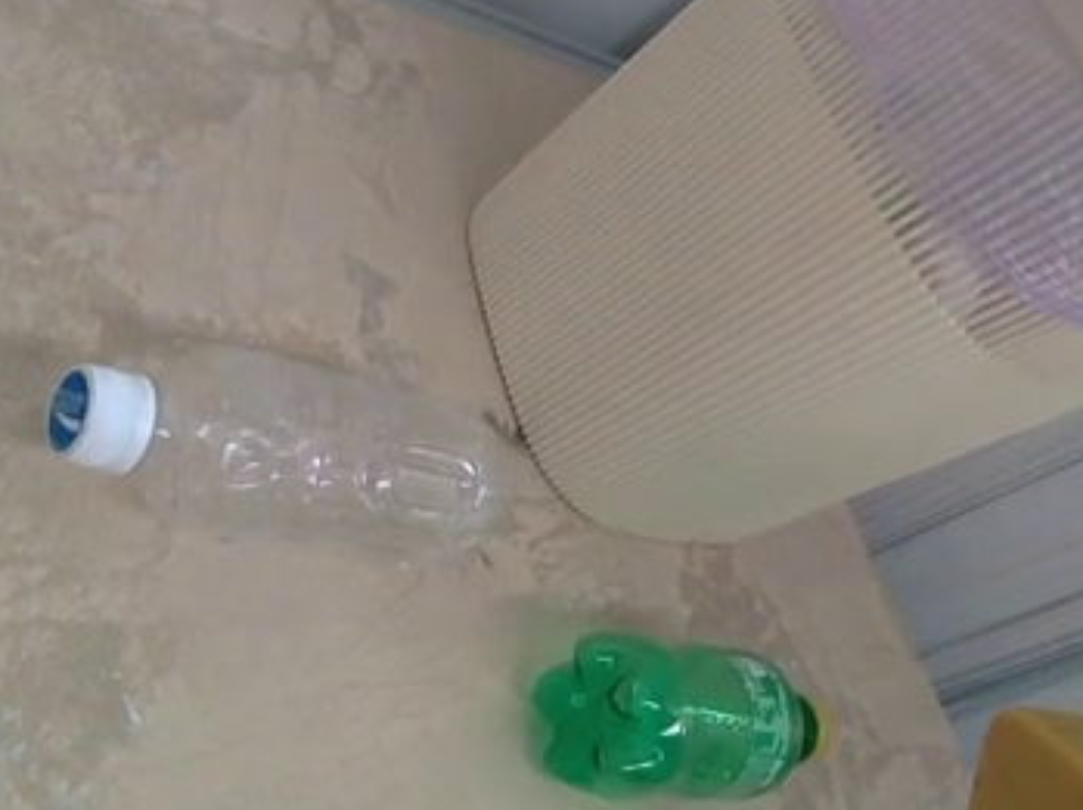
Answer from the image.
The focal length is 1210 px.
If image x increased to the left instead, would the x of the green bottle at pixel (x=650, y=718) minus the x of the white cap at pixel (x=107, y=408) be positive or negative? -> negative
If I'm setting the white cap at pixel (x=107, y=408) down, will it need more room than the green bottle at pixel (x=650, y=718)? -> no
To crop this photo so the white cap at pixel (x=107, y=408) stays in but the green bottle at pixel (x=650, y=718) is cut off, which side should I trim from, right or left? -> right
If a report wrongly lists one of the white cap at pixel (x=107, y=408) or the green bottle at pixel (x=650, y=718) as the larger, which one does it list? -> the white cap
